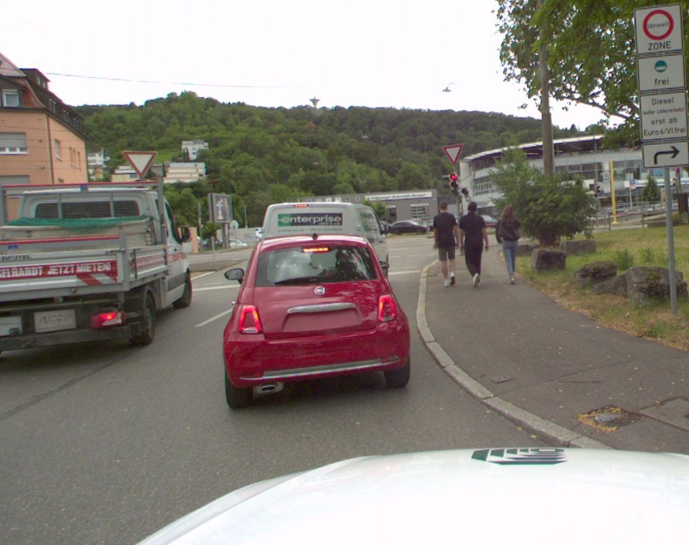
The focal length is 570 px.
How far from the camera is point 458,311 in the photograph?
29.6 feet

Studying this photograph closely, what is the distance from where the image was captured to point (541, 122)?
2051cm

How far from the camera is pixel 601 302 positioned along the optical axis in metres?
8.04

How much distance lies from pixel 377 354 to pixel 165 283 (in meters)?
6.22

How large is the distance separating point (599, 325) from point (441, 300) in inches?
148

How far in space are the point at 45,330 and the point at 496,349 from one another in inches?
208

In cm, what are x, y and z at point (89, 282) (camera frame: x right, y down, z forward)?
(-275, 8, 772)

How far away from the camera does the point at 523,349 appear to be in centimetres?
614

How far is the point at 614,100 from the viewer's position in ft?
21.6

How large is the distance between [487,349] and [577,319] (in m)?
1.84

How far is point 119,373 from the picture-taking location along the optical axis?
7.48 meters

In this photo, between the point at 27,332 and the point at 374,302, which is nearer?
the point at 374,302

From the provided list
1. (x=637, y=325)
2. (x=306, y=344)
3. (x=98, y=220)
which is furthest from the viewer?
(x=98, y=220)

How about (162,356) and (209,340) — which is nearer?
(162,356)

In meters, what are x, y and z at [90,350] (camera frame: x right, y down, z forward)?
(-2.79, 0.88, 7.94)

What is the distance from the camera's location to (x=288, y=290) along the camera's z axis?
211 inches

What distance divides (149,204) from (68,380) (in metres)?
3.71

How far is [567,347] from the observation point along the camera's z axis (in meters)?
5.91

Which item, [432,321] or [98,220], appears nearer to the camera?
[432,321]

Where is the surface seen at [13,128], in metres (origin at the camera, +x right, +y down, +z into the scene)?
(-23.06, -10.77, 50.20)

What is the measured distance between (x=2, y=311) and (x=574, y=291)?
7.78 meters

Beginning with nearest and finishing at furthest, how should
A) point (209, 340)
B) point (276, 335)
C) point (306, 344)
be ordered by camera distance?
point (276, 335) → point (306, 344) → point (209, 340)

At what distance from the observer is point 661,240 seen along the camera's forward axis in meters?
17.2
